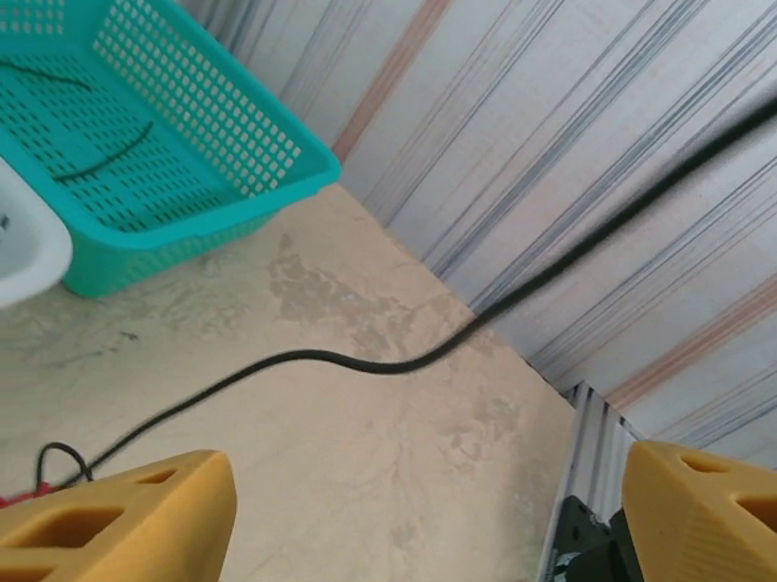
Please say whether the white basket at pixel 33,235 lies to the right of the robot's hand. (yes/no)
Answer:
No
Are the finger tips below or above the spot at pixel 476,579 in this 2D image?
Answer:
Above
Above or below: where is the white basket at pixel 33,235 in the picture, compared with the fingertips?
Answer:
Above
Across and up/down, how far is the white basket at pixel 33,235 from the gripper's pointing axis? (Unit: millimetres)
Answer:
205 millimetres to the left / 26 millimetres down
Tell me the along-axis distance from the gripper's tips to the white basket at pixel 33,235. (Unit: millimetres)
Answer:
Around 181 millimetres
